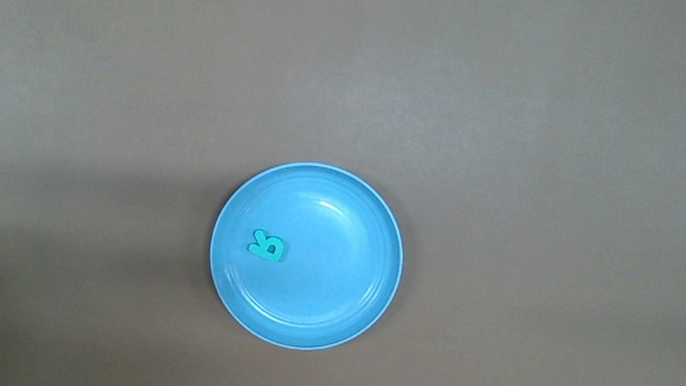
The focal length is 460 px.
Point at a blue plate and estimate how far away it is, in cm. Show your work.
Location: (307, 239)
Edges: (210, 256), (402, 256)
Span in pixels = 402 - 210 = 192 px
Actual span ~ 19.7 cm
Depth = focal length * actual span / span in pixels = 460 * 19.7 / 192 = 47.2 cm
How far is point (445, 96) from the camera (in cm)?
46.5
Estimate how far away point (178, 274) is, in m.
0.504
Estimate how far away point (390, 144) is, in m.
0.475
